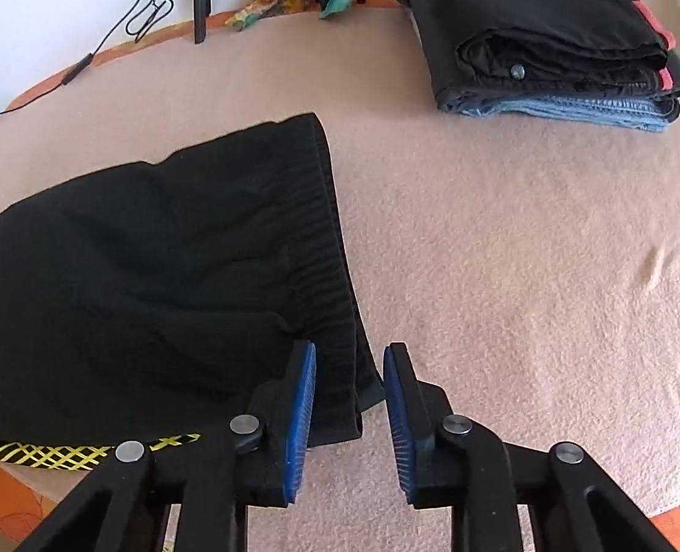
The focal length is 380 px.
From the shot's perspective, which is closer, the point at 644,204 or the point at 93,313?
the point at 93,313

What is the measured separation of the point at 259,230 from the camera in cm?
19.0

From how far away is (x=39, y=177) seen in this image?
29.7 cm

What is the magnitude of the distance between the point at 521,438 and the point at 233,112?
0.308m

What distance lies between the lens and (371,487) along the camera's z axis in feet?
0.479

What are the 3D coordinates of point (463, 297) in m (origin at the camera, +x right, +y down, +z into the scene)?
(0.063, 0.011, 0.186)

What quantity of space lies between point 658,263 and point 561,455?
0.199 meters

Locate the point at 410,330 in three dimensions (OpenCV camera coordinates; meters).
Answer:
(0.034, 0.027, 0.180)

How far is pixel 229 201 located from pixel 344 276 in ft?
0.263

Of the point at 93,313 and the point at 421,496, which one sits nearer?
the point at 421,496

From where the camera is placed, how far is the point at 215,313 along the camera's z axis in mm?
175

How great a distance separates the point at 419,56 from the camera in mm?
307

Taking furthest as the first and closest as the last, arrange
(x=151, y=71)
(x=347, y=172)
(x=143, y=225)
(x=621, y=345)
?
(x=151, y=71) → (x=347, y=172) → (x=143, y=225) → (x=621, y=345)

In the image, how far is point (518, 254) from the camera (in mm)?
195

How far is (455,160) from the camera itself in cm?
23.4

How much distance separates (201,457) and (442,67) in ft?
0.845

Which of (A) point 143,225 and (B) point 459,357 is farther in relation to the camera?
(A) point 143,225

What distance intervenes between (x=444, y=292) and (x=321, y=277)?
0.211ft

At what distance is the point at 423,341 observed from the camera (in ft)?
0.581

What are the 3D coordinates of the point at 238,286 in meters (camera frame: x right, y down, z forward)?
(-0.050, 0.005, 0.181)

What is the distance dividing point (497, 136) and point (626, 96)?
0.367 ft

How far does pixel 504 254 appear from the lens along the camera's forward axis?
19.6 centimetres

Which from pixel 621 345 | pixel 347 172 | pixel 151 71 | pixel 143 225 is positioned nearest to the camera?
pixel 621 345
